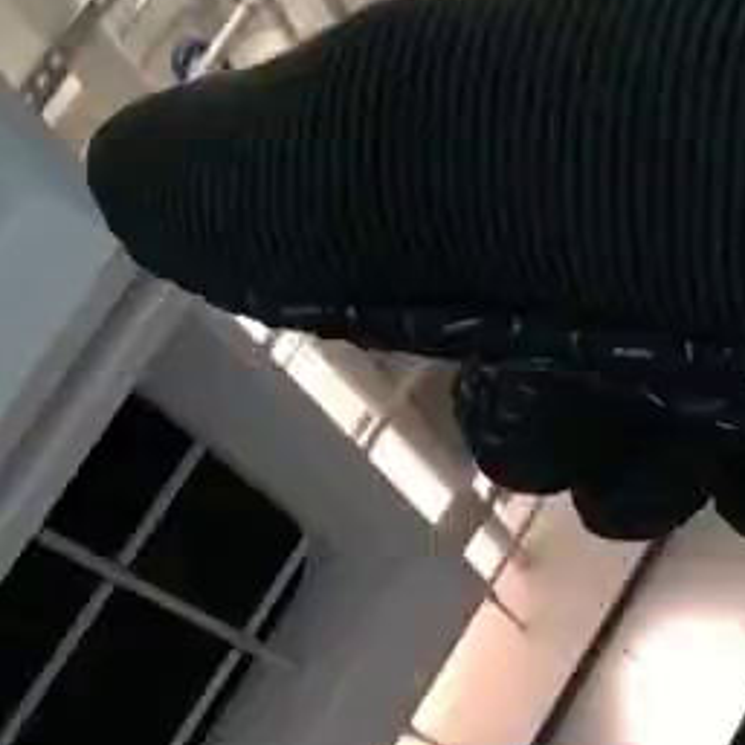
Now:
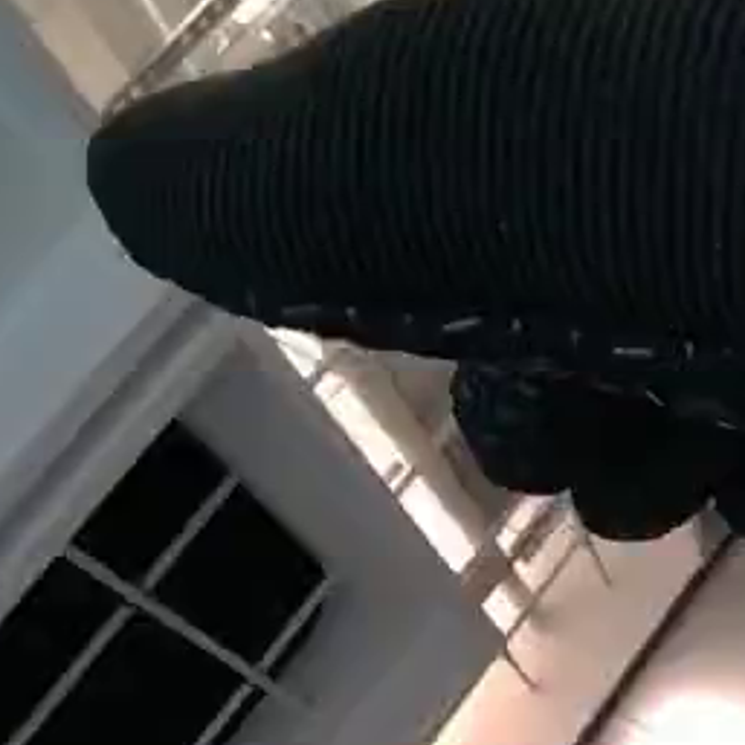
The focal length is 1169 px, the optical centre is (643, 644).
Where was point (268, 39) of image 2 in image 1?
out of view
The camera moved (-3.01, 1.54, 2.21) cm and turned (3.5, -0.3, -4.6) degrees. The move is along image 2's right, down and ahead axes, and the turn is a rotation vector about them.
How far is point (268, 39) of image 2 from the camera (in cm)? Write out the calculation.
In image 1: out of view, so can't triangulate
Estimated depth ≈ 238.2 cm
